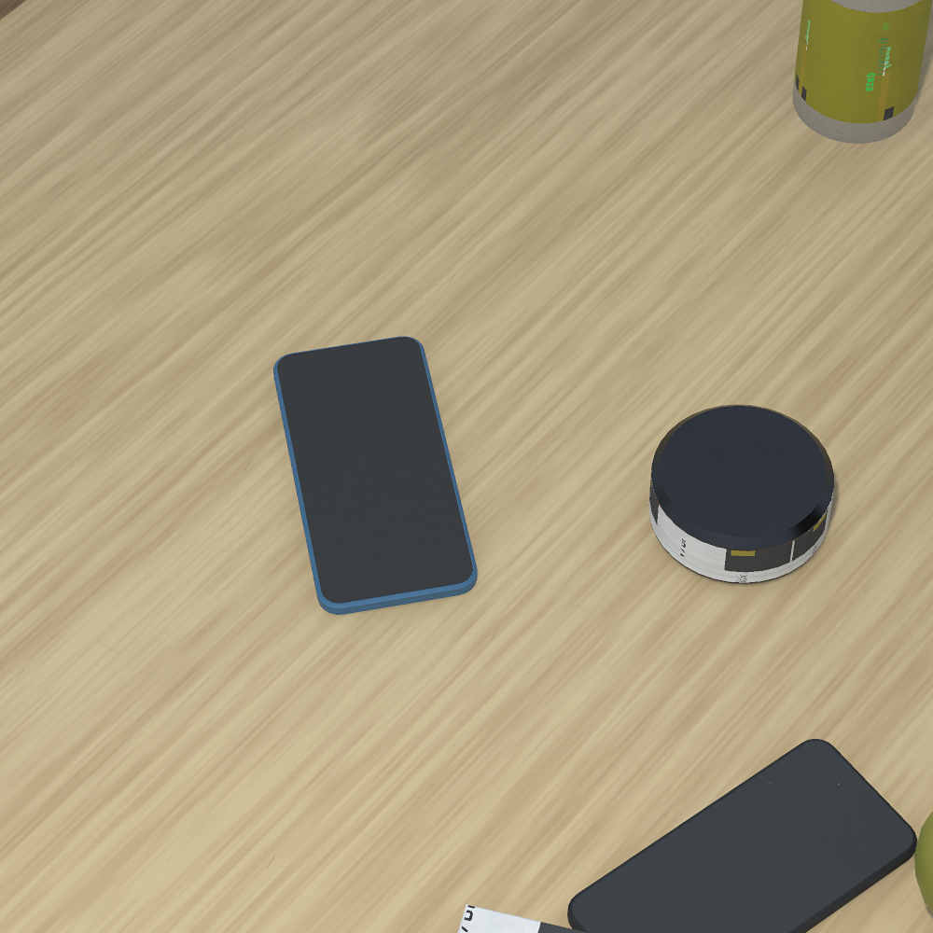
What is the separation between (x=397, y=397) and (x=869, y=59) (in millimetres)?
302

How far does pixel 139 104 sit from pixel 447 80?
0.166 metres

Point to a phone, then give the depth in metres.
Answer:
(758, 856), 1.191 metres

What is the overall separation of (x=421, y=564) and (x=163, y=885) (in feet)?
0.646

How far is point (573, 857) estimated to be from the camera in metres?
1.201

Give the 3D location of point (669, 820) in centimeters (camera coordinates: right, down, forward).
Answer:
(8.9, 15.5, 121.2)

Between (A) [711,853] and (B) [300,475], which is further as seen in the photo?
(B) [300,475]

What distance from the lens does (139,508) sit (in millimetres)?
1319

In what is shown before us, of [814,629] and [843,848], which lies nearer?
[843,848]

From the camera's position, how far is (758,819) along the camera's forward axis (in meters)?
1.202

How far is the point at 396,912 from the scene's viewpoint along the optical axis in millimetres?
1186

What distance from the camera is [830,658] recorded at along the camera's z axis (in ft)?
4.142

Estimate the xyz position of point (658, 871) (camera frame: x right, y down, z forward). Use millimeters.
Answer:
(82, 174, 1187)

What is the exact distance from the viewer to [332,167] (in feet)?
4.767

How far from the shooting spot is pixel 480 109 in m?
1.477

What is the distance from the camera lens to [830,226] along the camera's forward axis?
1424mm

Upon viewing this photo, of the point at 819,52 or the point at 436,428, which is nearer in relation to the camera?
the point at 436,428

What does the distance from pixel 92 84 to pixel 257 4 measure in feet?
0.346
